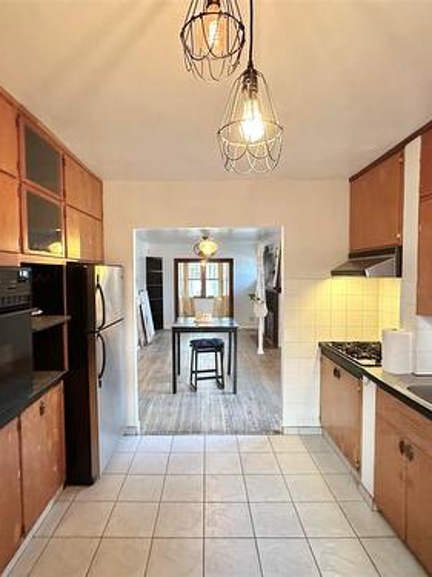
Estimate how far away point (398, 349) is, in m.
2.451
